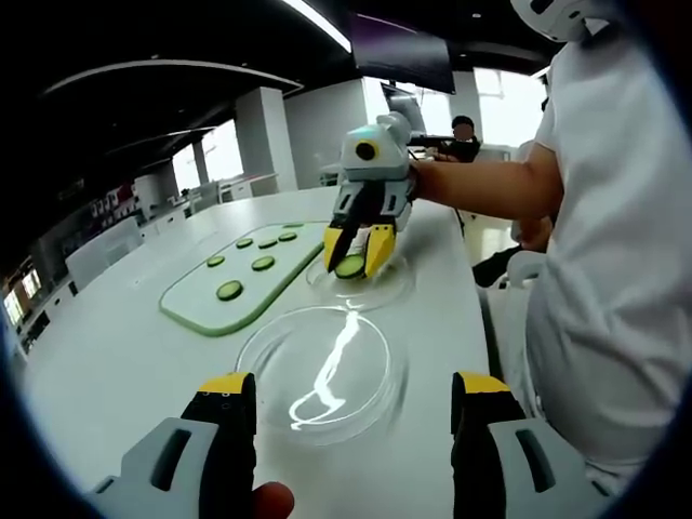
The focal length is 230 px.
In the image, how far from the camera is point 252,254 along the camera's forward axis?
0.323 meters

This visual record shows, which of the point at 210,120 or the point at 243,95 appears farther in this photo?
the point at 210,120

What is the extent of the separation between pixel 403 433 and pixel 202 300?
0.247 metres

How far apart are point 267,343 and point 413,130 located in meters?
1.027

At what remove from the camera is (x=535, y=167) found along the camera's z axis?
238 mm

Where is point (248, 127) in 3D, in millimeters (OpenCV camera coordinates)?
(-2043, -2629, 3531)

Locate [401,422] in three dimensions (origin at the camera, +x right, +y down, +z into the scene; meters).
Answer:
(0.026, 0.087, 0.101)

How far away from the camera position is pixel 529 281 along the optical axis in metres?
0.361

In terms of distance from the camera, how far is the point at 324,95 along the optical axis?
12.794ft

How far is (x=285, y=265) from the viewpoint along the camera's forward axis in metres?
0.272

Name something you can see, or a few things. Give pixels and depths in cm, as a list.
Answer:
- green-edged cutting board (205, 298): 22.7 cm
- slice (350, 267): 23.3 cm
- lid (322, 368): 14.3 cm

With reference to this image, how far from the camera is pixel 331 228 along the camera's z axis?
24.6 centimetres

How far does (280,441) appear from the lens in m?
0.094

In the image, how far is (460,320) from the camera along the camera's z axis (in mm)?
163

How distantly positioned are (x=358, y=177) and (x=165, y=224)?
2.400 metres

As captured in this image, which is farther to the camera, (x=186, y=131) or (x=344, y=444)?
(x=186, y=131)

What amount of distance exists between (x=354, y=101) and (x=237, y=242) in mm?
4729

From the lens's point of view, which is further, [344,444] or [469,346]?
[469,346]
